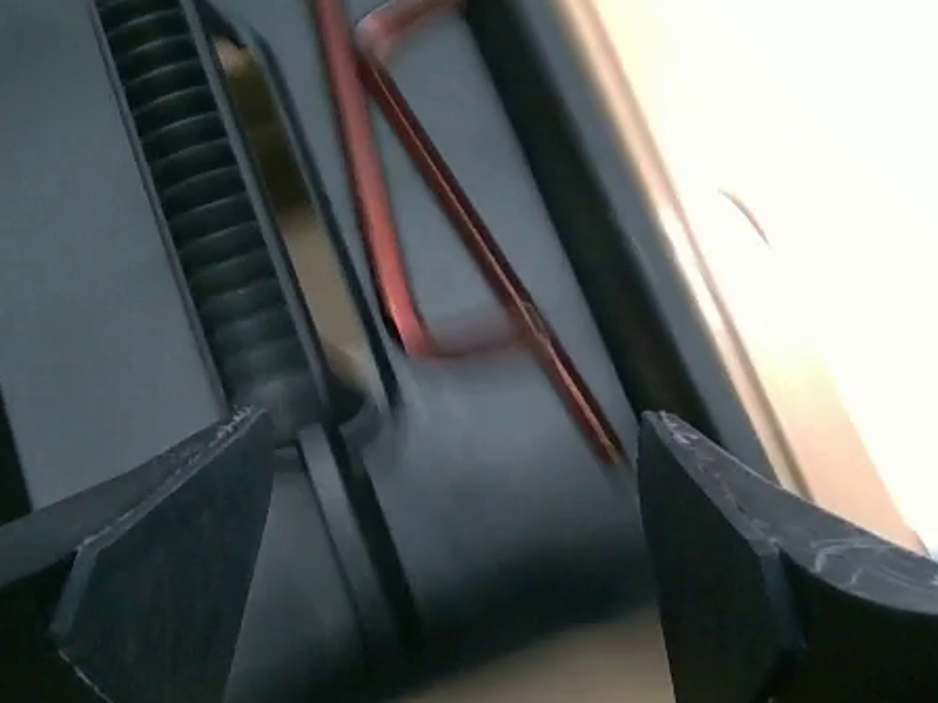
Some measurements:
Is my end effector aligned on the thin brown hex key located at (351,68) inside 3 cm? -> No.
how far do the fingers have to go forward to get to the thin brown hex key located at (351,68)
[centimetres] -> About 14.6 cm.
